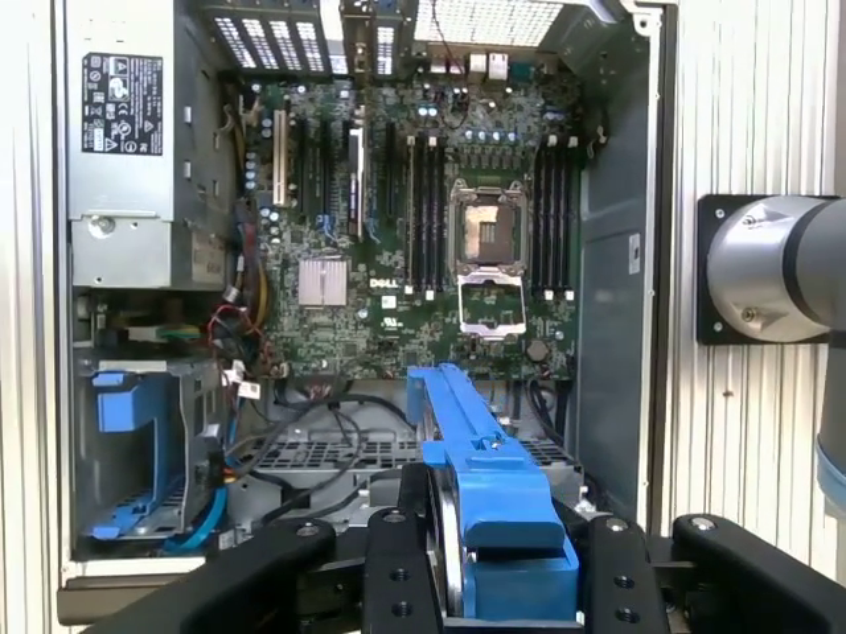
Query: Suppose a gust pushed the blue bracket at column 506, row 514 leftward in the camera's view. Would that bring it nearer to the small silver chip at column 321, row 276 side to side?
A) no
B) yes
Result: B)
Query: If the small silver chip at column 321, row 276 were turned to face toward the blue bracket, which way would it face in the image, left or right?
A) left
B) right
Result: B)
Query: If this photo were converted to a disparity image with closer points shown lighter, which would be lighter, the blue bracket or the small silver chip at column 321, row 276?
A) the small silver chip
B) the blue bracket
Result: B)
